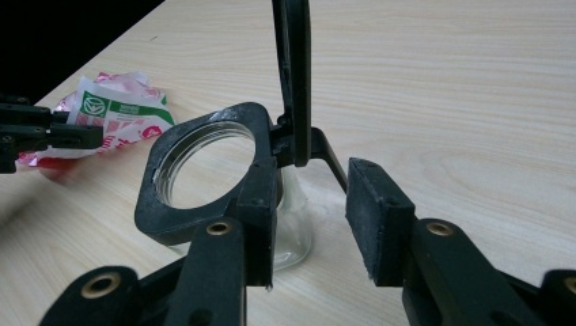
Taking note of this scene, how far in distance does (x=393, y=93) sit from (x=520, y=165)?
109 mm

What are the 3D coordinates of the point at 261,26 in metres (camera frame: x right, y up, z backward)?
(-0.036, 0.188, -0.406)

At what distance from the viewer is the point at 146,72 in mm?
426

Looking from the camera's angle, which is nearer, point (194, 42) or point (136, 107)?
point (136, 107)

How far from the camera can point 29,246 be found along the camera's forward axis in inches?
10.88

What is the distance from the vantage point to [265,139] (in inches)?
5.62

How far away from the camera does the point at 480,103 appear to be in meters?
0.223

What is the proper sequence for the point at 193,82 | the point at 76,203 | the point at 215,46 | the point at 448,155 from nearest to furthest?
1. the point at 448,155
2. the point at 76,203
3. the point at 193,82
4. the point at 215,46

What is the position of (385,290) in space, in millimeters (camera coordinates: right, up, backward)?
(55, -72, -165)

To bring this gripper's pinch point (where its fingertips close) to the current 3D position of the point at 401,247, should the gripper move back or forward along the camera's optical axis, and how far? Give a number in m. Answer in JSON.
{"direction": "back", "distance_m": 0.038}

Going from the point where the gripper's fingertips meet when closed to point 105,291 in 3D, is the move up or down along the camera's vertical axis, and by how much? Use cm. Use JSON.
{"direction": "down", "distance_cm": 1.7}

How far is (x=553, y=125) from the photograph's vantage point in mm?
195

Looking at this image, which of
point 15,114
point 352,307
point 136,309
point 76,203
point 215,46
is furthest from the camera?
point 215,46

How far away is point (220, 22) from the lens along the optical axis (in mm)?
456

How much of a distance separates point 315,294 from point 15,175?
401 millimetres

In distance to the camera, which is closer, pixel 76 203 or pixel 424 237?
pixel 424 237

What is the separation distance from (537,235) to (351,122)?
14.2 cm

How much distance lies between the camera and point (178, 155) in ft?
0.572

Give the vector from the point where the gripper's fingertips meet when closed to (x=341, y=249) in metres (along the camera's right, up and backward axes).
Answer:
(0.025, -0.048, -0.074)

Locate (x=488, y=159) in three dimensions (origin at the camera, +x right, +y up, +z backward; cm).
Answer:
(13.3, 0.2, -19.4)

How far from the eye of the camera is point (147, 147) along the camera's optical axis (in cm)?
31.5

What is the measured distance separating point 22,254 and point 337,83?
0.336 metres

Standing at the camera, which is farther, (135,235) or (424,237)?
(135,235)

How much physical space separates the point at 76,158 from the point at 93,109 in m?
0.096

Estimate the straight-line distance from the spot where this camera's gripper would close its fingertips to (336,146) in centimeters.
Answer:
13.1

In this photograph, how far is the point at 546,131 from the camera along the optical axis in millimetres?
194

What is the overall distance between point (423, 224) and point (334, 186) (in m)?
0.145
